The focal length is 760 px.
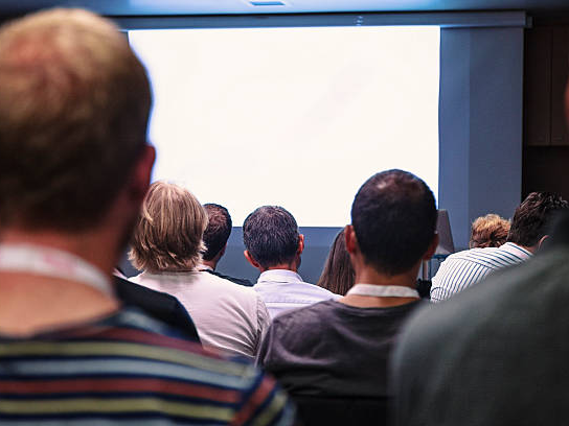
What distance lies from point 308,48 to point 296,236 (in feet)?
12.8

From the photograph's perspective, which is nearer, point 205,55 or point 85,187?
point 85,187

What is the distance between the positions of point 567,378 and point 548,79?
6547mm

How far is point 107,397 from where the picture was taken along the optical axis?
0.63 m

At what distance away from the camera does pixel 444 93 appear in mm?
6631

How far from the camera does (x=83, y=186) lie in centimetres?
64

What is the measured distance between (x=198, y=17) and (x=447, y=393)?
21.7ft

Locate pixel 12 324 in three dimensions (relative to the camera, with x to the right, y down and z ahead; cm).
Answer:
(-23, 9, 64)

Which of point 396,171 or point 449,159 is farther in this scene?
point 449,159

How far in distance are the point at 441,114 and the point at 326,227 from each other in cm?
142

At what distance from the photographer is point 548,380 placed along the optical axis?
26.1 inches

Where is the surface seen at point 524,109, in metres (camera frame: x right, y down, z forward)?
(2.14, -0.93, 6.76)

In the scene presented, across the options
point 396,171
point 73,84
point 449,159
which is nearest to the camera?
point 73,84

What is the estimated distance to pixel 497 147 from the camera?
6555 mm

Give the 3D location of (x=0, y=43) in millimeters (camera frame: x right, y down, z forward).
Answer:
(-244, -146, 654)

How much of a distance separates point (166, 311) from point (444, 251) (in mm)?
4174

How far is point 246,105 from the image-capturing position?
6.95 m

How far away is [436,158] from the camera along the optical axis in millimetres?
6635

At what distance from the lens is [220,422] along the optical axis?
65 cm

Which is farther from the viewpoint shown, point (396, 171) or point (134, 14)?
point (134, 14)

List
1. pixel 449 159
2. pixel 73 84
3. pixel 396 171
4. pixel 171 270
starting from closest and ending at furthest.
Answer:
1. pixel 73 84
2. pixel 396 171
3. pixel 171 270
4. pixel 449 159

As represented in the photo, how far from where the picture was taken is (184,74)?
7043mm

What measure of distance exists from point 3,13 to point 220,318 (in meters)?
5.79
